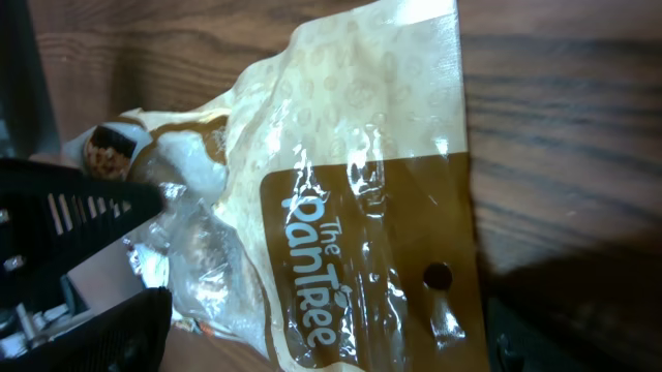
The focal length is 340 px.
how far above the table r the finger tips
around 3.1 centimeters
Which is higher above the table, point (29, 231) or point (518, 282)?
point (29, 231)
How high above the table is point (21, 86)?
around 2.3 centimeters
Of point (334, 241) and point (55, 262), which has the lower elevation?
point (334, 241)
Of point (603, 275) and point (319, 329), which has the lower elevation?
point (603, 275)
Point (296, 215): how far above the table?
around 2.0 centimeters
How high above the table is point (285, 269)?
around 2.3 centimeters
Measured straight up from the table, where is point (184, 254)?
around 2.5 centimeters
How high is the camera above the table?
around 9.2 centimeters
